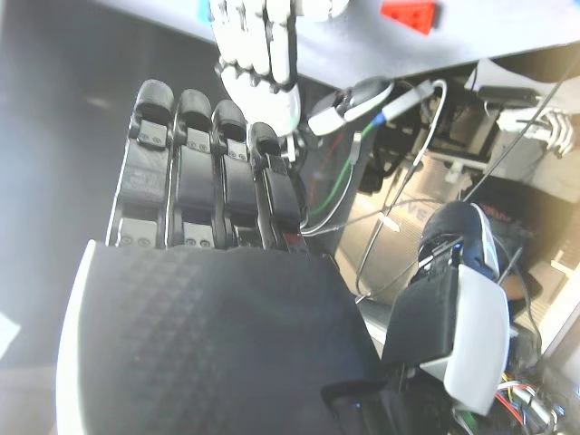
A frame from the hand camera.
Of the two, the point at [538, 243] and the point at [111, 75], the farther is the point at [538, 243].
From the camera's viewpoint, the closer of the point at [499, 200] and the point at [115, 74] is the point at [115, 74].
The distance between the lens and the point at [523, 206] is 128.6 centimetres.
Of the point at [547, 132] and the point at [526, 81], the shallower in depth is the point at [526, 81].
The vector from the point at [526, 81] to the point at [499, 200] has a length of 77.7 centimetres.
The Euclidean distance from the point at [547, 132] to the point at [538, 243] measures 60.3 centimetres.
